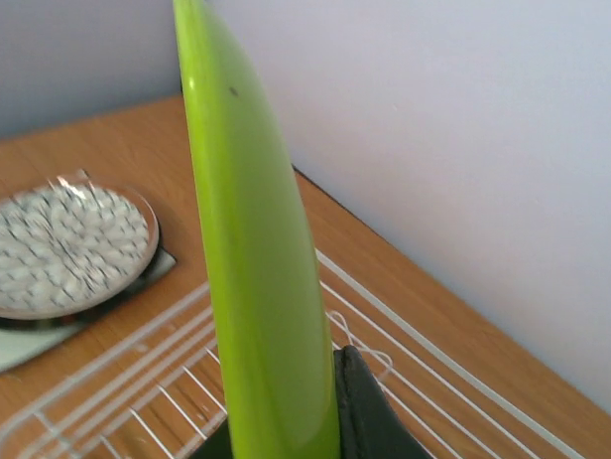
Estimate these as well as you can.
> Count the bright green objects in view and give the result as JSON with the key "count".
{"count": 1}
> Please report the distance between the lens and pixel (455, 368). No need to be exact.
approximately 20 in
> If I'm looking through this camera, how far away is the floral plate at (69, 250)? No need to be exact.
approximately 18 in
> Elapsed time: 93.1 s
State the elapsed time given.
The elapsed time is 93.1 s.
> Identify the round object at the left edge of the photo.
It is a patterned plate with a brownish rim.
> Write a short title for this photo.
Green object above a dish rack
